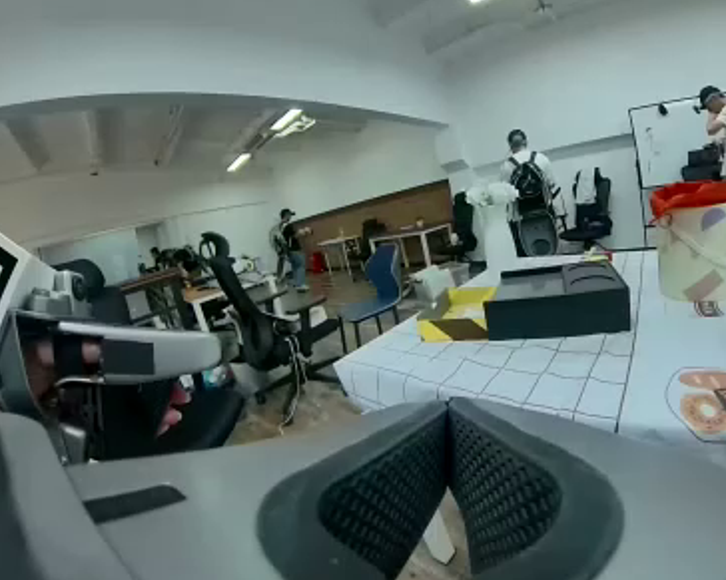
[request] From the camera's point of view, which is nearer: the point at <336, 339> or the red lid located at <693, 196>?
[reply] The red lid located at <693, 196>.
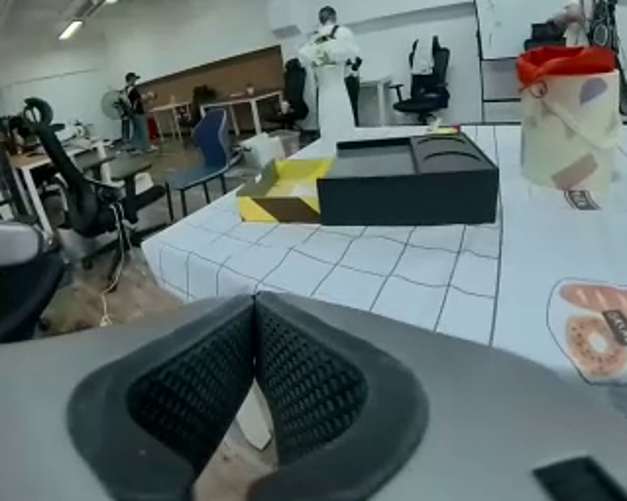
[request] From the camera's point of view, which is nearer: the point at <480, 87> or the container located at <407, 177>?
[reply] The container located at <407, 177>.
